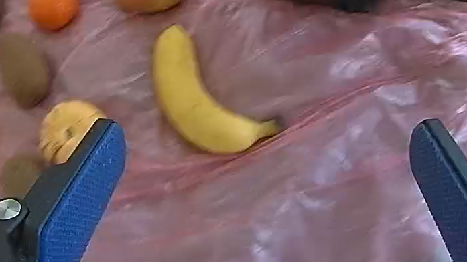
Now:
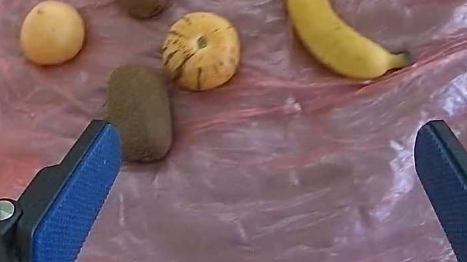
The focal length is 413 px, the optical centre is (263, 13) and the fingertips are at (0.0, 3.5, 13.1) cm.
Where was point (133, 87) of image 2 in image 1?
[17, 180]
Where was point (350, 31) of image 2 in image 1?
[211, 106]
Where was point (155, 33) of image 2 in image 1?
[38, 121]
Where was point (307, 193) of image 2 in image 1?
out of view
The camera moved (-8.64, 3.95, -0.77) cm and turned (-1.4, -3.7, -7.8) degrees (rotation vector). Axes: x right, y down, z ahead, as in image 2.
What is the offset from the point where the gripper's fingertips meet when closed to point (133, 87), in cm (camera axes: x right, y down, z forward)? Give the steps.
Match in image 1: (17, 180)
Lens distortion: too large to triangulate
Estimated depth ≈ 25.7 cm
Right of the camera ≈ -8.5 cm
Down from the camera ≈ 4.8 cm
Offset = (right, down, depth) − fingertips = (-8.5, 4.8, 25.7) − (0.0, 3.5, 13.1) = (-8.5, 1.3, 12.6) cm
Between the fingers? no
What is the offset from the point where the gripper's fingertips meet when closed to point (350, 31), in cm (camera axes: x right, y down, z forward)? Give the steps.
Match in image 1: (211, 106)
Lens distortion: small
Without the rotation = (211, 106) rotated by (1.4, 3.7, 7.8) degrees = (227, 89)
Shift in x = 227 − 350 = -123 px
Pixels from centre = 227 − 263 = -36 px
Depth = (focal length × move right − pixels from centre × move ahead) / shift = (413 × (-8.64) − (-36) × (-0.77)) / (-123) = (-3568.32 − 27.72) / (-123) = -3596.04 / (-123) = 29.2 cm
Right of the camera = (x − centre x) × depth / focal length = (350 − 263) × 29.2 / 413 = 6.2 cm
Down from the camera = (y − centre y) × depth / focal length = (31 − 13) × 29.2 / 413 = 1.3 cm
Offset = (right, down, depth) − fingertips = (6.2, 1.3, 29.2) − (0.0, 3.5, 13.1) = (6.2, -2.2, 16.1) cm
Between the fingers? no
